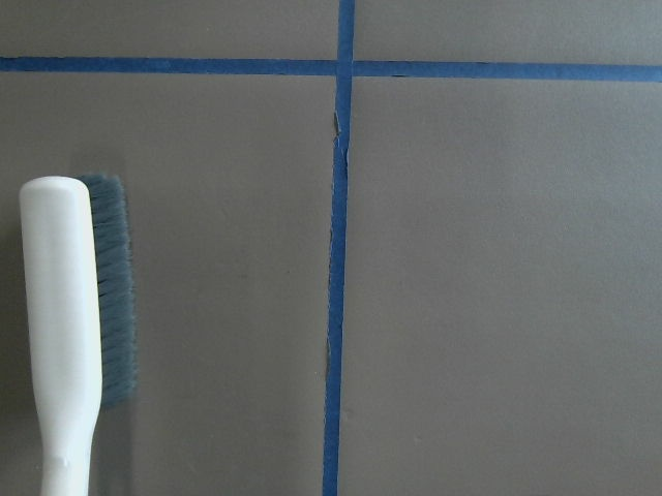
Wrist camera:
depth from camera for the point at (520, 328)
311 mm
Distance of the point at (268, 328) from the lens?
319 mm
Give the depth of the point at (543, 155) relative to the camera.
306 mm
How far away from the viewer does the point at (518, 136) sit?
306 mm
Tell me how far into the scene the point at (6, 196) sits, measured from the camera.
324 mm
